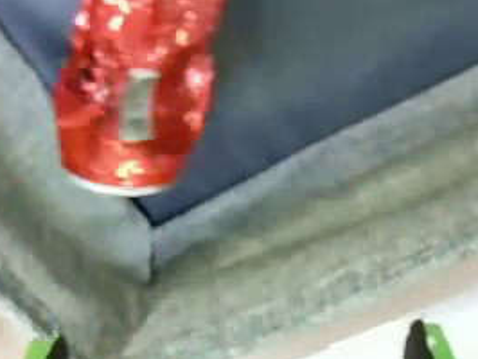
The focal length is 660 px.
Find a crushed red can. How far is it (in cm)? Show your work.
Pixel: (135, 83)
Edges: (78, 11), (212, 36)
Apparent span = sqrt((212 - 78)^2 + (36 - 11)^2) = 136 px
True span ≈ 4.9 cm
Depth = focal length * true span / apparent span = 660 * 4.9 / 136 = 23.8 cm
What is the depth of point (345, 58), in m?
0.277
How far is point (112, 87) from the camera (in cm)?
23.6
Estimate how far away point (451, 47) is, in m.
0.272
